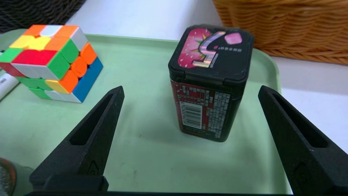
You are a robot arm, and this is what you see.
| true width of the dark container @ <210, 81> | 43 millimeters |
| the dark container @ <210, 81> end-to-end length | 88 millimeters |
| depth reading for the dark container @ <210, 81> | 95 millimeters |
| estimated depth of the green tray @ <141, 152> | 156 millimeters |
